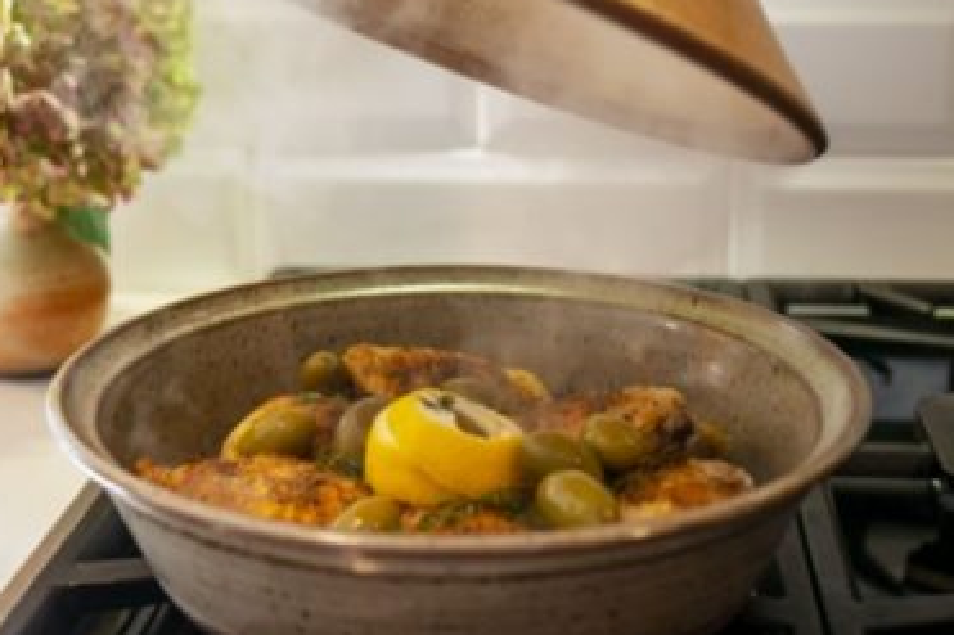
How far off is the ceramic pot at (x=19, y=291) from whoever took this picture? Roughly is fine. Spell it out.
forty-three inches

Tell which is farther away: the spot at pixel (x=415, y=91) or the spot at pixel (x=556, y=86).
the spot at pixel (x=415, y=91)

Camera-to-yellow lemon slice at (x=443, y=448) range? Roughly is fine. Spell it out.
thirty-two inches

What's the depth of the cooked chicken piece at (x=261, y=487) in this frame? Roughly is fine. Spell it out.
thirty-two inches

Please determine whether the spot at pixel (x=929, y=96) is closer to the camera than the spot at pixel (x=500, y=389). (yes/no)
no

